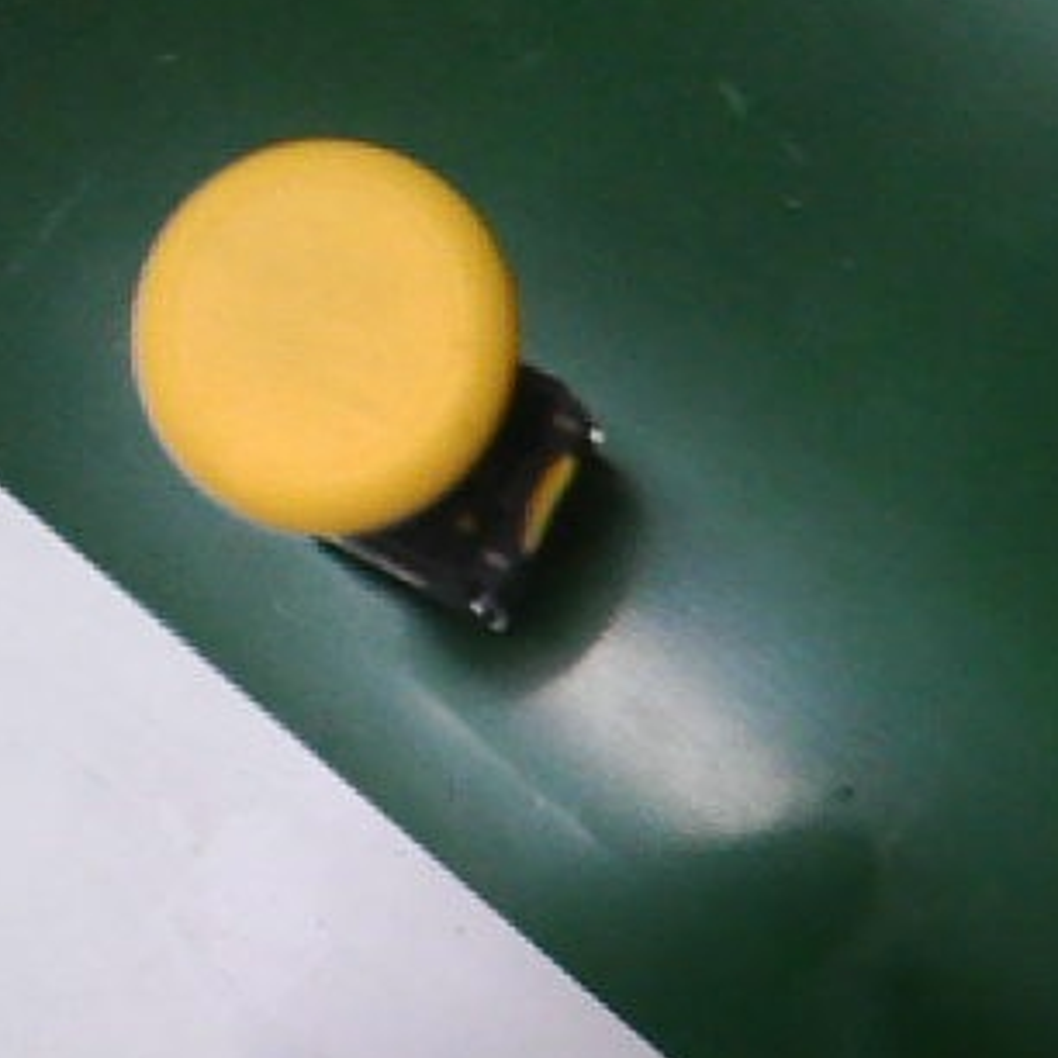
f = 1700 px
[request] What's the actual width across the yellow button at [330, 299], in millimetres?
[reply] 33 mm
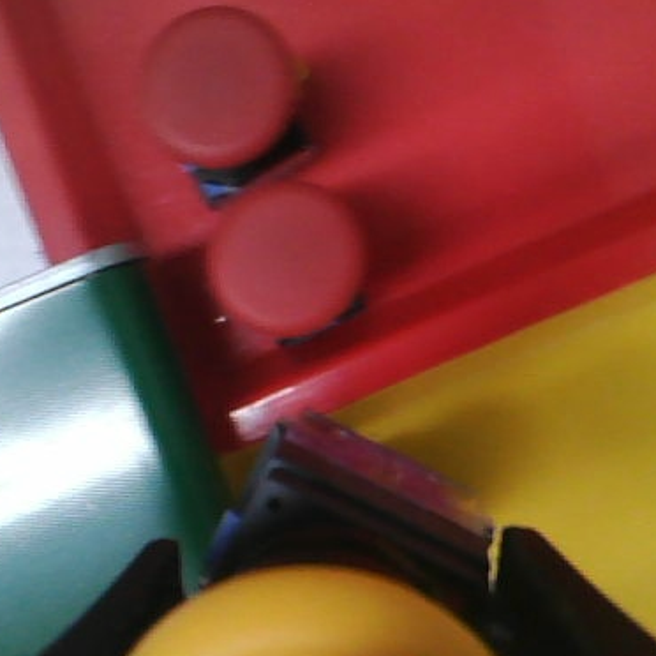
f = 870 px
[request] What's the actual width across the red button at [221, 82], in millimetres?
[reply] 37 mm
